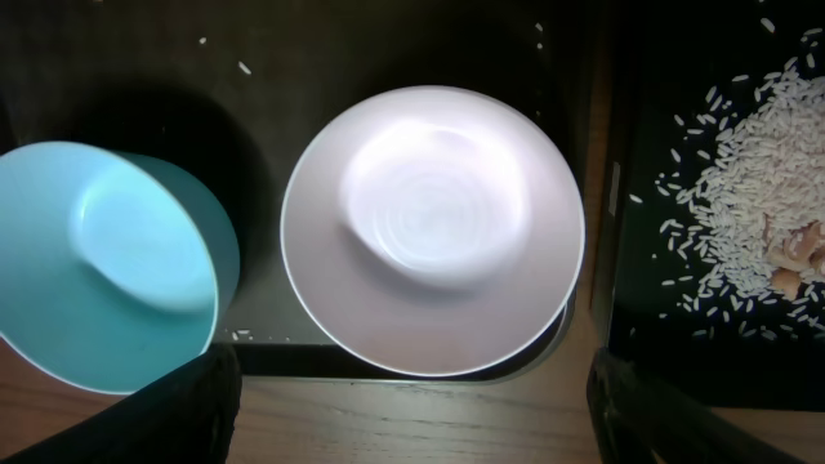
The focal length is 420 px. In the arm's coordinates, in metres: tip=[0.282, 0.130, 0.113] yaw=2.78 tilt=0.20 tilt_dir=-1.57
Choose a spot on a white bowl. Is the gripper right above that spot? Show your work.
White bowl: pixel (433, 217)
Spot straight below the gripper: (427, 242)
Error right in the image ≈ 0.004 m
Error up in the image ≈ 0.013 m
Image right, in the arm's axes = (cos(yaw), sin(yaw)) = (cos(2.78), sin(2.78)) = (-0.935, 0.354)
Image up, in the arm's axes = (-sin(yaw), cos(yaw)) = (-0.354, -0.935)
Move = error right × image right + error up × image up = 0.004 × (-0.935, 0.354) + 0.013 × (-0.354, -0.935) = (-0.008, -0.011) m
Target = tip + move = (0.282, 0.130) + (-0.008, -0.011) = (0.274, 0.119) m
Length of the move = √((-0.008)² + (-0.011)²) = 0.014 m
Lined up (within 0.02 m)? 0.014 < 0.02, so yes
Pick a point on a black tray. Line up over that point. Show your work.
Black tray: pixel (698, 43)
Spot straight below the gripper: (427, 242)
Error right in the image ≈ 0.115 m
Error up in the image ≈ 0.093 m
Image right, in the arm's axes = (cos(yaw), sin(yaw)) = (cos(2.78), sin(2.78)) = (-0.935, 0.354)
Image up, in the arm's axes = (-sin(yaw), cos(yaw)) = (-0.354, -0.935)
Move = error right × image right + error up × image up = 0.115 × (-0.935, 0.354) + 0.093 × (-0.354, -0.935) = (-0.140, -0.046) m
Target = tip + move = (0.282, 0.130) + (-0.140, -0.046) = (0.142, 0.084) m
Length of the move = √((-0.140)² + (-0.046)²) = 0.147 m
Lined up to begin with (within 0.02 m)? 0.147 ≥ 0.02, so no
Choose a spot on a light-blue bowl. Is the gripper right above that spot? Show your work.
Light-blue bowl: pixel (121, 259)
Spot straight below the gripper: (427, 242)
Error right in the image ≈ -0.169 m
Error up in the image ≈ -0.015 m
Image right, in the arm's axes = (cos(yaw), sin(yaw)) = (cos(2.78), sin(2.78)) = (-0.935, 0.354)
Image up, in the arm's axes = (-sin(yaw), cos(yaw)) = (-0.354, -0.935)
Move = error right × image right + error up × image up = -0.169 × (-0.935, 0.354) + (-0.015) × (-0.354, -0.935) = (0.163, -0.046) m
Target = tip + move = (0.282, 0.130) + (0.163, -0.046) = (0.445, 0.084) m
Length of the move = √(0.163² + (-0.046)²) = 0.169 m
Lined up (within 0.02 m)? 0.169 ≥ 0.02, so no
